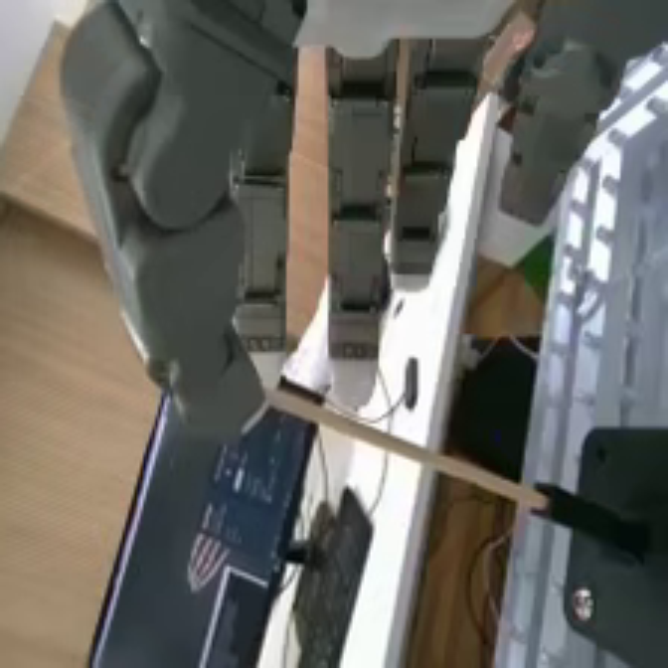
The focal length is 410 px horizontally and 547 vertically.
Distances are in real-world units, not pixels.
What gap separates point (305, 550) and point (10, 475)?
7.114ft

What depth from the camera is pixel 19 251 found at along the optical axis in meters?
2.335

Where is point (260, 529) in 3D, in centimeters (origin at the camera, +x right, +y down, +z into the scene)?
(-15.6, 29.9, 82.2)

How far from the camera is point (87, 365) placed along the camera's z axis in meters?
2.359

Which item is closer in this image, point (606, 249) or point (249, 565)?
point (606, 249)

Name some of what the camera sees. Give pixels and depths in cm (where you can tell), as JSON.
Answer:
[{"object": "chopstick", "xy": [418, 448]}, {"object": "black holder", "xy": [618, 523], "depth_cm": 15.4}]

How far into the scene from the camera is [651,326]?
0.636 ft

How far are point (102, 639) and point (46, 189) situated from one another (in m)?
2.112

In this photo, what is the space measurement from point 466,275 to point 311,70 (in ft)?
8.244

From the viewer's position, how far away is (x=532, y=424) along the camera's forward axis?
0.796 ft

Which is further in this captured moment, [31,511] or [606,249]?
[31,511]

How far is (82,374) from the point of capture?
2346mm

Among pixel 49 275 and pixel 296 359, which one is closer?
pixel 296 359

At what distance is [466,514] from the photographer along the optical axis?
5.258 feet

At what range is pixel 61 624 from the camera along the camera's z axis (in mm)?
2169

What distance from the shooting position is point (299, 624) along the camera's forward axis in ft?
2.708

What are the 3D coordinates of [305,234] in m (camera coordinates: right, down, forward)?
(-0.200, -0.451, 2.495)

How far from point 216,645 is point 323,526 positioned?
0.888ft
